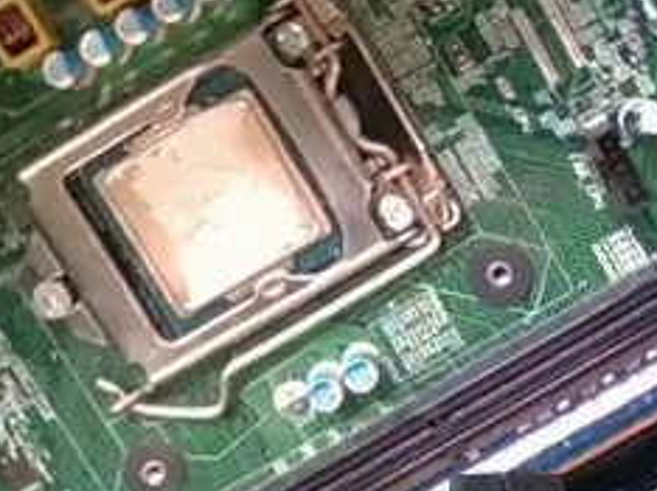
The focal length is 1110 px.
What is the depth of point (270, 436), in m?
0.208
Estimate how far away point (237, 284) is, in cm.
20.0
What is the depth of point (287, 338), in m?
0.202
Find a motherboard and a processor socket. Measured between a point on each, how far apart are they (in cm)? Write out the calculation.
Motherboard: pixel (124, 130), depth ≈ 19.6 cm
Processor socket: pixel (268, 186), depth ≈ 19.7 cm
Difference in the image plane ≈ 2.7 cm
Depth difference = 19.7 - 19.6 = 0.1 cm
Straight-line distance = √(difference in the image plane² + depth difference²) = √(2.7² + 0.1²) = 2.7 cm
